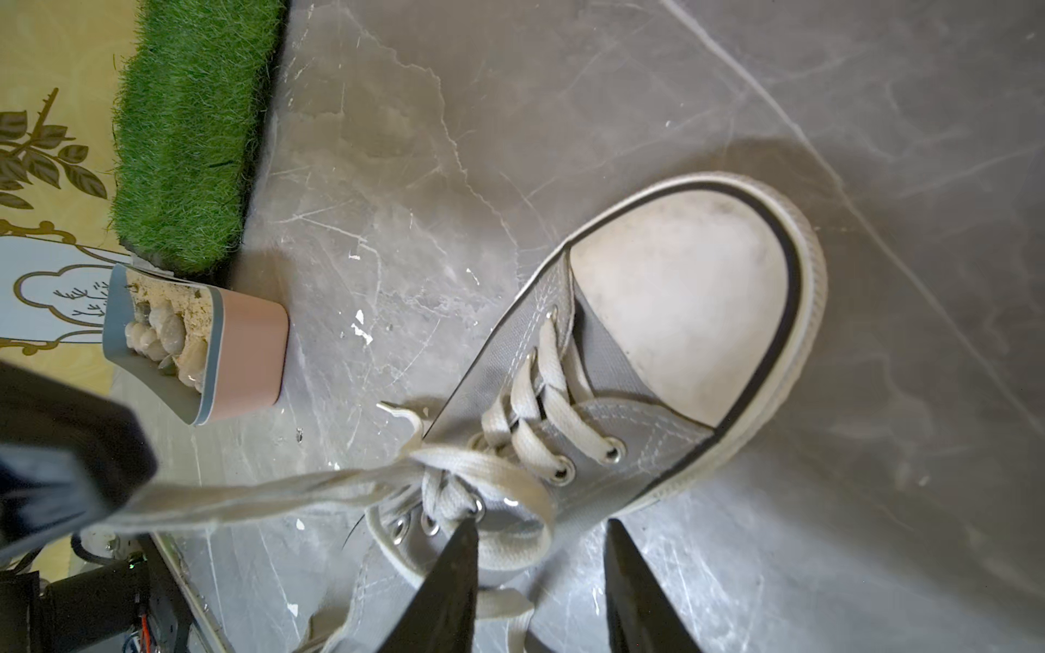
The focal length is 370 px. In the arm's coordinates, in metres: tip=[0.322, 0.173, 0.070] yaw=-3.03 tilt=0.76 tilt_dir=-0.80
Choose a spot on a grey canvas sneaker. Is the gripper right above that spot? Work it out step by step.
Grey canvas sneaker: pixel (594, 395)
Going straight down, the gripper lands at: (569, 512)
Gap right in the picture ~ 0.008 m
Gap up in the picture ~ 0.033 m
Picture right, in the arm's axes = (cos(yaw), sin(yaw)) = (cos(-3.03), sin(-3.03)) = (-0.994, -0.111)
Picture up, in the arm's axes = (-sin(yaw), cos(yaw)) = (0.111, -0.994)
Move = gap right * picture right + gap up * picture up = 0.008 * (-0.994, -0.111) + 0.033 * (0.111, -0.994) = (-0.004, -0.034) m
New position = tip + move = (0.322, 0.173) + (-0.004, -0.034) = (0.318, 0.139) m
Length of the move = sqrt((-0.004)**2 + (-0.034)**2) = 0.034 m
Lined up (within 0.02 m)? 0.034 >= 0.02, so no
